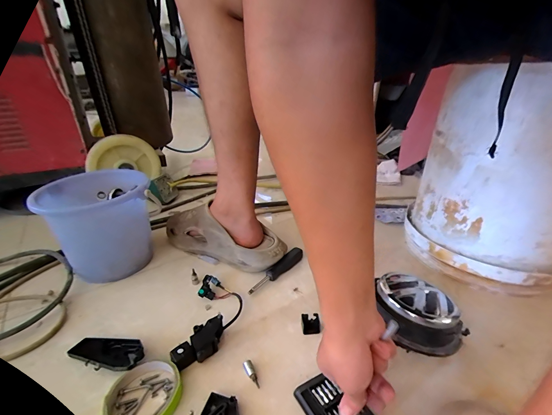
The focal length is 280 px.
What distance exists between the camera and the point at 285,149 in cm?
20.4

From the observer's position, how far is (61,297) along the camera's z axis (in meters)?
0.49

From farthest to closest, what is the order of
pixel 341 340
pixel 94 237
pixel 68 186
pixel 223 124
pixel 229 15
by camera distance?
1. pixel 68 186
2. pixel 94 237
3. pixel 223 124
4. pixel 229 15
5. pixel 341 340

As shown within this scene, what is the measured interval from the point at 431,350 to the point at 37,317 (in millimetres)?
577

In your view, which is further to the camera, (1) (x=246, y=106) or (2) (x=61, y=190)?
(2) (x=61, y=190)

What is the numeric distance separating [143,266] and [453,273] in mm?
596

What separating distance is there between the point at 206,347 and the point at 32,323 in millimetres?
290

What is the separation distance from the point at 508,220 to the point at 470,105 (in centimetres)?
19.0

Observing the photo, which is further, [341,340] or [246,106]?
[246,106]

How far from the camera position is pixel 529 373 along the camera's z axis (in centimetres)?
37.1

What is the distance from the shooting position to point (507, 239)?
17.87 inches

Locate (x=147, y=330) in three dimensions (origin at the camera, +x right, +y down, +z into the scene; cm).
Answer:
(-20.0, 19.1, 44.0)

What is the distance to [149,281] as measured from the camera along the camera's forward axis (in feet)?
1.79

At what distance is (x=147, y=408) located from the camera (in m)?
0.34

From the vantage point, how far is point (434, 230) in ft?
1.78

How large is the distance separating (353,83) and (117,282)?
1.793 ft

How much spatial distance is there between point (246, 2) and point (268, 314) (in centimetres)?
41.4

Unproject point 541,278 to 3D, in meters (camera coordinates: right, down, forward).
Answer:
(0.426, 0.113, 0.456)

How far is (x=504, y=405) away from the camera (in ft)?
1.13

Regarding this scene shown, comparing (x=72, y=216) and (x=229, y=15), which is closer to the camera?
(x=229, y=15)

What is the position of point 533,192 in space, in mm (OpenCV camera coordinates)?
(377, -23, 416)

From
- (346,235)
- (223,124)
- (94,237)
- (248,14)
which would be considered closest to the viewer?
(248,14)

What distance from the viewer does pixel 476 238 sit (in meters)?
0.48
